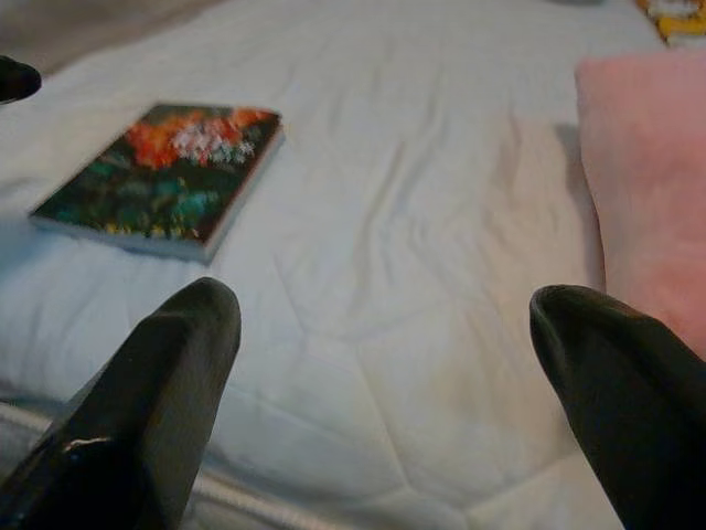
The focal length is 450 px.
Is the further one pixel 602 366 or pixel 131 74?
pixel 131 74

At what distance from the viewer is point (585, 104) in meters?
0.421

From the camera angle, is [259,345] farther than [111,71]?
No

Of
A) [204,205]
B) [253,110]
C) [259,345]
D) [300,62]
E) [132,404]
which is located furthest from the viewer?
[300,62]

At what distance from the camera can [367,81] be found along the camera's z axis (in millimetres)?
552

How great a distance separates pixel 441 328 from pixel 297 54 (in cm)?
45.7

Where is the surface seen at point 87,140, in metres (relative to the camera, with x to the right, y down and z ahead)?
(-0.241, -0.113, 0.407)

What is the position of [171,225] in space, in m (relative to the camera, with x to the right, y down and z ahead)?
(-0.134, -0.029, 0.333)

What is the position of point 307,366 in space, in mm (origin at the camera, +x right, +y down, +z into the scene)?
(-27, 63, 277)

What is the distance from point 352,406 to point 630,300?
0.164 meters

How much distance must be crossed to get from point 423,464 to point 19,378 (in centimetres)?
26.0

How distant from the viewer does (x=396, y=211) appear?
0.375 m

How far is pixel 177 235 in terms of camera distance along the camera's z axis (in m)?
0.327

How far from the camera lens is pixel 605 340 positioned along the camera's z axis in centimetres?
7.4

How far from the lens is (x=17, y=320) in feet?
0.968

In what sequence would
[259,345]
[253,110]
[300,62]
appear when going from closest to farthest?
1. [259,345]
2. [253,110]
3. [300,62]

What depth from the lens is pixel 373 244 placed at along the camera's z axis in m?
0.344

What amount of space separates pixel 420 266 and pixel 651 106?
8.16 inches

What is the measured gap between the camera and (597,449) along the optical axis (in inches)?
3.12

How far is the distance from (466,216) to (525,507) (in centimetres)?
21.9

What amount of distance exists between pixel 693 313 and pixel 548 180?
245 mm

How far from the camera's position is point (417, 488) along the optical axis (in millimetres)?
251

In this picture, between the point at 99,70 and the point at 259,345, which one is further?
the point at 99,70
